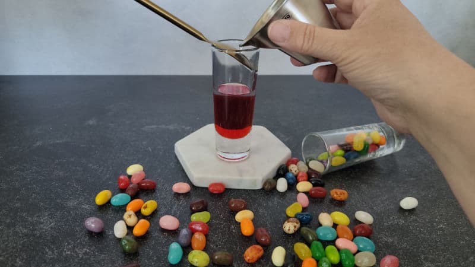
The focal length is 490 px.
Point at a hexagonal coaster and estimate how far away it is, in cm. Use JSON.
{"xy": [230, 171], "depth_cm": 41.4}
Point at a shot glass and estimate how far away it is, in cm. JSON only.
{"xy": [233, 99], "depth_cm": 40.5}
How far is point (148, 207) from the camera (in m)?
0.375
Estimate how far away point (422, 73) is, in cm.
31.5
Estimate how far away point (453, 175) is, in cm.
32.1
